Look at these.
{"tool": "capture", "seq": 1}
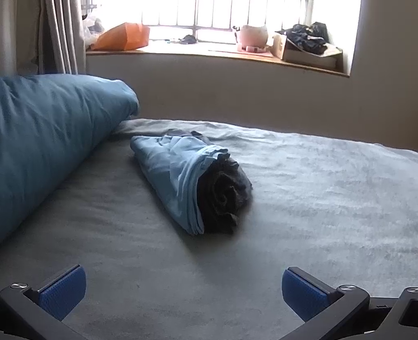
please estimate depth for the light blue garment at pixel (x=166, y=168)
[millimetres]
approximately 564 mm
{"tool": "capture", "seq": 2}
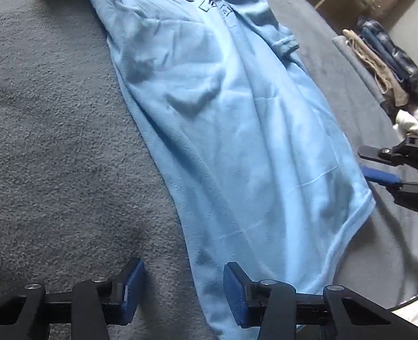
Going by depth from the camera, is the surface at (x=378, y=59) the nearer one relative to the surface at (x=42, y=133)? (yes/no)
no
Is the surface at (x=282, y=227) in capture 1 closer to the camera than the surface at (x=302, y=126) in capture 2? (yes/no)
no
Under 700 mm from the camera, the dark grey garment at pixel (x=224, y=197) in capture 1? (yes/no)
yes
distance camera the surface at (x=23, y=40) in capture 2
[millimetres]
approximately 172 mm
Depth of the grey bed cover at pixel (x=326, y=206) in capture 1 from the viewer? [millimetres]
approximately 596 mm
